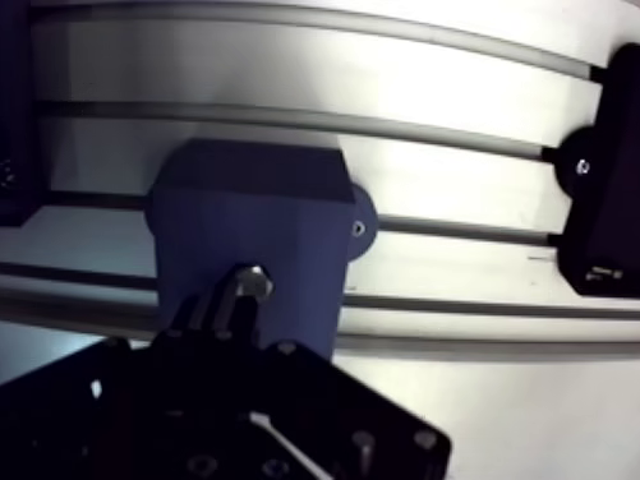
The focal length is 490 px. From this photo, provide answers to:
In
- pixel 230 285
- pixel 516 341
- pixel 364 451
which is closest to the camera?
pixel 364 451

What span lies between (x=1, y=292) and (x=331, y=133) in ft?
0.756

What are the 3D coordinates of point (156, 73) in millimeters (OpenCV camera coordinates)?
(-77, -80, 214)

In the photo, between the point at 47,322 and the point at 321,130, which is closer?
the point at 321,130

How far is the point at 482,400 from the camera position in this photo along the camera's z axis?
30.2 centimetres

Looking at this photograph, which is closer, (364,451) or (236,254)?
(364,451)

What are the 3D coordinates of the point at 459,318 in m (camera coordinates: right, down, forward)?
(0.084, 0.047, 0.286)

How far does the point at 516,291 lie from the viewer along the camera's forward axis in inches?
10.97

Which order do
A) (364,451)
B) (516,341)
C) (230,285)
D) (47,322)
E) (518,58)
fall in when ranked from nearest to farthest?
(364,451)
(230,285)
(518,58)
(47,322)
(516,341)

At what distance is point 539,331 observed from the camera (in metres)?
0.294

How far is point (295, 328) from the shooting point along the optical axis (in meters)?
0.196

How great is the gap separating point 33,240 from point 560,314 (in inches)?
13.05

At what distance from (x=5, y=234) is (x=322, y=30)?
0.697 feet

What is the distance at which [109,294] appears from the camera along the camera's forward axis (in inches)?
10.62

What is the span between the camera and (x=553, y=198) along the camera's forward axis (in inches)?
9.95

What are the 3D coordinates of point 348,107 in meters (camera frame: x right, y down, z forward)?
(0.013, -0.063, 0.227)

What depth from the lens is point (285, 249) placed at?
0.181 m

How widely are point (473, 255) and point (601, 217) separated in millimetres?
78

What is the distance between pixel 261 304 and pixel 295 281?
17 millimetres

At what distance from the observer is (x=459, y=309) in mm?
287

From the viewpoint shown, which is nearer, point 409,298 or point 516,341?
point 409,298

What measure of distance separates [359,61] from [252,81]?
0.051 metres

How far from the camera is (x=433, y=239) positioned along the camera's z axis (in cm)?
26.1
